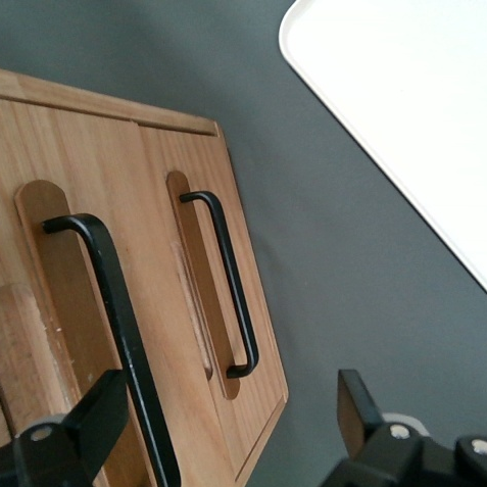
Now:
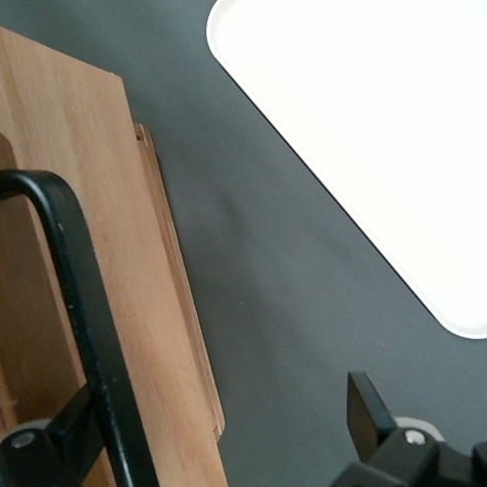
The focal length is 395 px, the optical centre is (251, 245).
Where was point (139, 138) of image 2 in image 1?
[212, 135]
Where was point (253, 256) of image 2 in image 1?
[318, 241]
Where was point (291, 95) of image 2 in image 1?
[357, 93]
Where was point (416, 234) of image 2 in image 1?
[473, 219]
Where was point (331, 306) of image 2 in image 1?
[390, 286]
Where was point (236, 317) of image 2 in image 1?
[300, 296]
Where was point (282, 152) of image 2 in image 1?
[347, 145]
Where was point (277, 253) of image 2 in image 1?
[340, 238]
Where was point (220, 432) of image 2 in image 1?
[284, 400]
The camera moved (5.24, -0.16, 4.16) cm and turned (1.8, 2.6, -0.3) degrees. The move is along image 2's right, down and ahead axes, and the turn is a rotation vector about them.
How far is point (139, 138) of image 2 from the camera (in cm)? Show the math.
Same point in image 1: (212, 135)
Lens distortion: small
With the camera's turn undone = (212, 135) rotated by (-1.8, -2.6, 0.3) degrees = (195, 147)
Parallax in x = 195 - 139 = 56 px
Pixels from centre = 195 - 251 = -56 px
Depth = (focal length × move right - pixels from centre × move ahead) / parallax = (395 × 5.24 - (-56) × 4.16) / 56 = (2069.8 - (-232.96)) / 56 = 2302.76 / 56 = 41.1 cm
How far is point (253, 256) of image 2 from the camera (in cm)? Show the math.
Same point in image 1: (318, 241)
Lens distortion: small
With the camera's turn undone = (318, 241) rotated by (-1.8, -2.6, 0.3) degrees = (300, 254)
Parallax in x = 300 - 253 = 47 px
Pixels from centre = 300 - 251 = 49 px
Depth = (focal length × move right - pixels from centre × move ahead) / parallax = (395 × 5.24 - 49 × 4.16) / 47 = (2069.8 - 203.84) / 47 = 1865.96 / 47 = 39.7 cm
